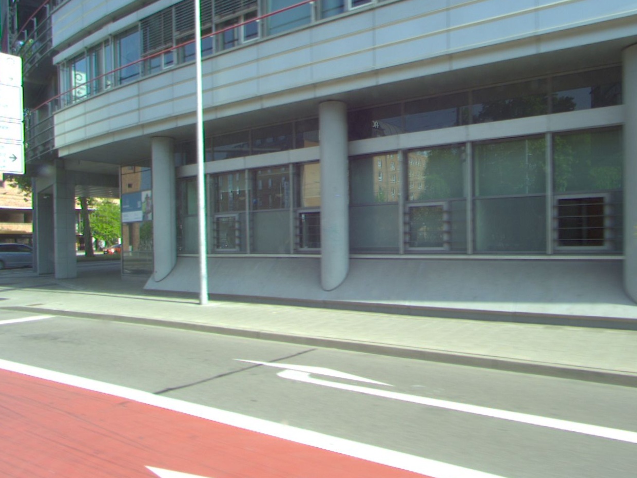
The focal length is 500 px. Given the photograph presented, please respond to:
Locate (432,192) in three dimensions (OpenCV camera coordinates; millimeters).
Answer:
(2451, -950, 10620)

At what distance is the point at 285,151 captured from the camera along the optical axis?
12794 mm

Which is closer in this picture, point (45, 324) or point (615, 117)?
point (615, 117)

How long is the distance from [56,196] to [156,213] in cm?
969

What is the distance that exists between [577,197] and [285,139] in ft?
23.0

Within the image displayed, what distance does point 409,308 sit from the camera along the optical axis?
9603 millimetres

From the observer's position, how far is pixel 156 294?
14.5m

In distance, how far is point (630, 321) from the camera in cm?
742

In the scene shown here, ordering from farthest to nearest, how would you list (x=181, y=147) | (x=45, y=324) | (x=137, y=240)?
(x=137, y=240) > (x=181, y=147) > (x=45, y=324)

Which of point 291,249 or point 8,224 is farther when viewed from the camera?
point 8,224

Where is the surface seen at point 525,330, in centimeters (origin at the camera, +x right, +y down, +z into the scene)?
(332, 141, 783)

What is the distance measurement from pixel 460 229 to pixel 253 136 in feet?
20.4

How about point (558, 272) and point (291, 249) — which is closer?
point (558, 272)

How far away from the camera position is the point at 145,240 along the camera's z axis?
60.8 ft

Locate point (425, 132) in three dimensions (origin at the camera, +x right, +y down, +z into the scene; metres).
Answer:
(2.21, -2.10, 10.20)

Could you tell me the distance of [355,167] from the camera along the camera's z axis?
11758 millimetres

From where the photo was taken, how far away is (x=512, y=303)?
28.0 ft

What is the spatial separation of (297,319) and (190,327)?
6.44 ft

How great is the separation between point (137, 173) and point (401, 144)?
11817 millimetres

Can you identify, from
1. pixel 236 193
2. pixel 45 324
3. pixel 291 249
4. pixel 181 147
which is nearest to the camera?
pixel 45 324

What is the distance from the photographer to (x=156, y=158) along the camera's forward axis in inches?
576

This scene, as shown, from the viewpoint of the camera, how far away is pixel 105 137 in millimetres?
15587

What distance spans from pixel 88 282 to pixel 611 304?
1771 cm
